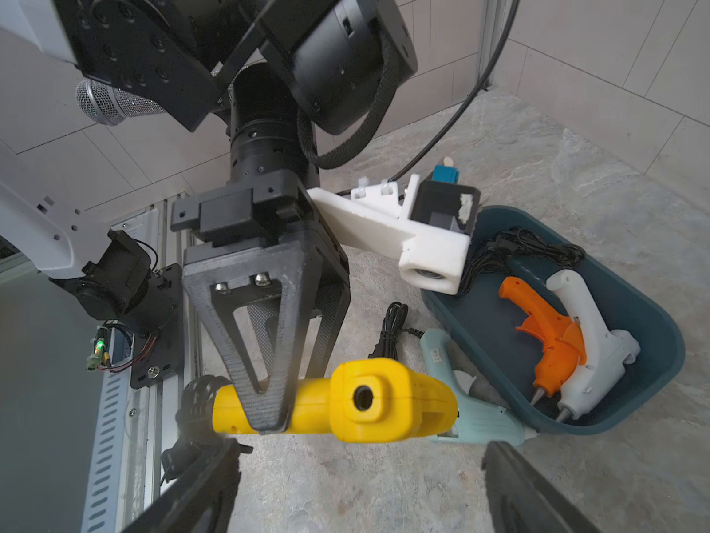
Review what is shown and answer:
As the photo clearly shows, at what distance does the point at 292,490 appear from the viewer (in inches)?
12.12

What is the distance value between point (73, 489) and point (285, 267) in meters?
0.440

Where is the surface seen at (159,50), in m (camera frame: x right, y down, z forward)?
(-0.098, -0.101, 0.158)

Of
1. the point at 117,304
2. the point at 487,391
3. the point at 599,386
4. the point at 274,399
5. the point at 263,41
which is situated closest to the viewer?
the point at 274,399

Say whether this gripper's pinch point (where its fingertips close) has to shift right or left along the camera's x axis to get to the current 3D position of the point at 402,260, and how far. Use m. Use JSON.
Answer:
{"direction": "right", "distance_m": 0.023}

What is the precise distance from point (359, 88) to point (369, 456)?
1.039ft

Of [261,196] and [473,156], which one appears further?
[473,156]

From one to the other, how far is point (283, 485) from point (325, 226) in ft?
0.927

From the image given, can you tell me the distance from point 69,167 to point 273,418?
71.0 centimetres

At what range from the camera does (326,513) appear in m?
0.290

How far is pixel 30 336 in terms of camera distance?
20.40 inches

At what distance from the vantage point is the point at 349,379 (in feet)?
0.387

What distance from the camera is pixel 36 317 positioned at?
547 millimetres

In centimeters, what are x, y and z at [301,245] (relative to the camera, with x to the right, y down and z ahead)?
(-2.7, -0.9, 15.2)

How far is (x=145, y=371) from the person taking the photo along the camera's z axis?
41.5 centimetres

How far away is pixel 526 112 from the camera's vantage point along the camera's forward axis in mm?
617

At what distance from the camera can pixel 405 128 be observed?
68.2cm

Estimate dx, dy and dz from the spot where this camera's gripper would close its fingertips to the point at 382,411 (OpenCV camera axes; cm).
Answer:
(0.8, -0.4, 1.8)

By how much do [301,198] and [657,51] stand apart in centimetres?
54.9

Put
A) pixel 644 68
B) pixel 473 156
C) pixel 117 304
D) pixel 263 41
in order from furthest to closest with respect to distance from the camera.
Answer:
pixel 473 156 → pixel 644 68 → pixel 117 304 → pixel 263 41

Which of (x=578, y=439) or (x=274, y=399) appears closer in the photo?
(x=274, y=399)

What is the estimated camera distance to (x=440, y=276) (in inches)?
6.25

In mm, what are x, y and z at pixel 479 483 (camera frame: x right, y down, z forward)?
(122, 198, 279)

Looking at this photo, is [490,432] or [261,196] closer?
[261,196]

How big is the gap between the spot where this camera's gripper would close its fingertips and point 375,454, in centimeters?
25.8

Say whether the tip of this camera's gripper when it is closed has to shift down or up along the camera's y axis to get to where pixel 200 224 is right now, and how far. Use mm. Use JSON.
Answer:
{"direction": "up", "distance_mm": 75}

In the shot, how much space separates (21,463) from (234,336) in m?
0.483
